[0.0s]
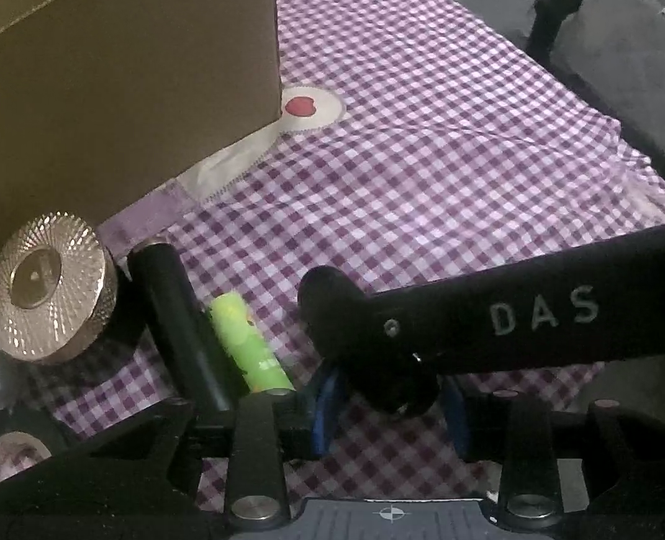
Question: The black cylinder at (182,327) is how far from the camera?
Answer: 0.154 m

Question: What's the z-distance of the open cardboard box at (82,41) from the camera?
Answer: 0.125 m

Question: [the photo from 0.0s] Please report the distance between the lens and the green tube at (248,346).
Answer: 0.150 m

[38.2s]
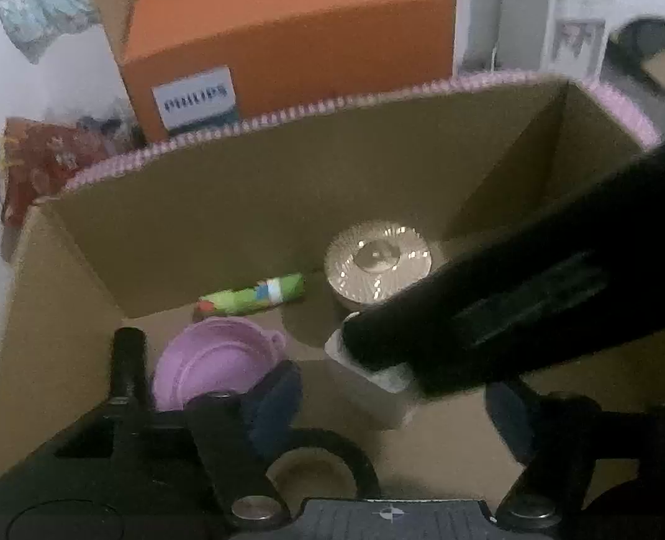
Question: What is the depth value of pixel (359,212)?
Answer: 0.268 m

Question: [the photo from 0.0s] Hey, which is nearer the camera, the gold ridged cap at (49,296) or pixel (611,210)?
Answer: The gold ridged cap at (49,296)

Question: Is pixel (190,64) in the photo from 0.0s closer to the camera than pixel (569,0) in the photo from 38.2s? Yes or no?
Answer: Yes

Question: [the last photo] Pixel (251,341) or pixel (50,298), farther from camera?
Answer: Pixel (251,341)

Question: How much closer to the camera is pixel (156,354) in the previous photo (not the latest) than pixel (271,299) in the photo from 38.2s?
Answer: 0.108 m

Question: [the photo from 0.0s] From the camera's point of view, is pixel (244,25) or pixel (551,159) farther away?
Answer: Pixel (551,159)

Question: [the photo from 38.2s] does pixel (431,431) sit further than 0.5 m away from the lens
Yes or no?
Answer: No

